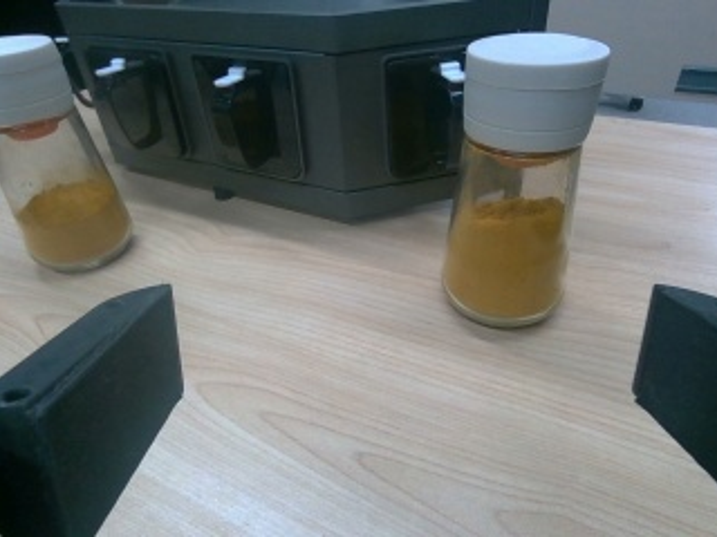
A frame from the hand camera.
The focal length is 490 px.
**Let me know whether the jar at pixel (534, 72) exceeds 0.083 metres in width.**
Nope.

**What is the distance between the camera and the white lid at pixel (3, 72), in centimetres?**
26.7 centimetres.

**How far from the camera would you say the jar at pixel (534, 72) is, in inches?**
7.6 inches.

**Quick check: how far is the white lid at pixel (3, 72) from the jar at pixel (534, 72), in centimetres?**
27.9 centimetres.

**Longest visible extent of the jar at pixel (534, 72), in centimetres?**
14.6 centimetres.

